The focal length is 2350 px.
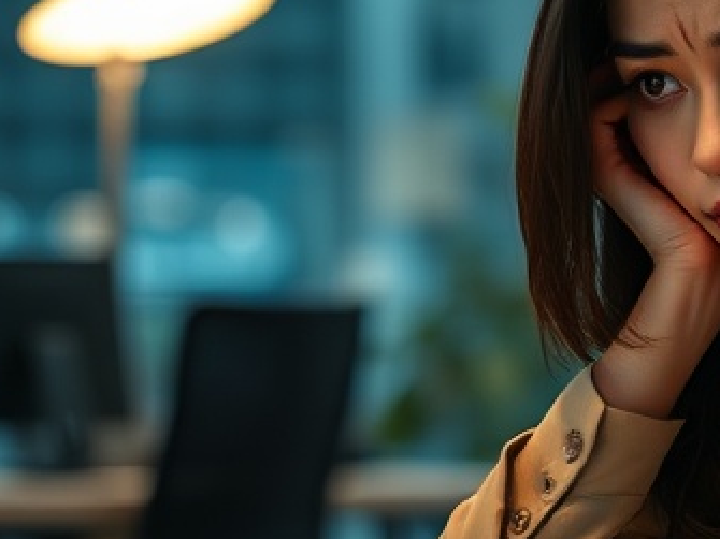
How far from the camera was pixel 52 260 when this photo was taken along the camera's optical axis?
449 centimetres

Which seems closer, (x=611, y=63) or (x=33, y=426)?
(x=611, y=63)

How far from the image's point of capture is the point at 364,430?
5.08 meters

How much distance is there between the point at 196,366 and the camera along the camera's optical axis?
151 inches

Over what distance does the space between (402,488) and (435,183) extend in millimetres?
897

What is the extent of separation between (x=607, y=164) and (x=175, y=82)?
348 cm

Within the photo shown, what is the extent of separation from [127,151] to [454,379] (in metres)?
0.86

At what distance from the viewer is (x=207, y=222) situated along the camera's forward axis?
5021 millimetres

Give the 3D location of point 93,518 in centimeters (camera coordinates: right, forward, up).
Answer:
(-45, 408, -43)

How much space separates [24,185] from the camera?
498 centimetres

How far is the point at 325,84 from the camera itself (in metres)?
5.07

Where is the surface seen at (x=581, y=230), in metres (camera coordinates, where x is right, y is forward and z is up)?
(0.15, 1.59, 0.03)

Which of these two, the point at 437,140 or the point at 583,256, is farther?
the point at 437,140

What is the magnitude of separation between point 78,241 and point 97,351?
1.67 ft

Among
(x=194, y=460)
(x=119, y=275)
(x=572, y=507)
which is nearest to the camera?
(x=572, y=507)

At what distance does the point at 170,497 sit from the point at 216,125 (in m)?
1.32

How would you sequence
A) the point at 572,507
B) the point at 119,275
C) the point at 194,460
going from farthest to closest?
the point at 119,275, the point at 194,460, the point at 572,507

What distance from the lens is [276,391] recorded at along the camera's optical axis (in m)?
3.91

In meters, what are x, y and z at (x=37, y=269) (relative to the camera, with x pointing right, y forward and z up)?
(-0.60, 4.48, 0.00)

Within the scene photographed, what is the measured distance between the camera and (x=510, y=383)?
5102mm

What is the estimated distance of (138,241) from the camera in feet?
16.4

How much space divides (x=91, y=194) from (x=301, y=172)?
1.47ft

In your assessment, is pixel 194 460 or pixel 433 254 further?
pixel 433 254
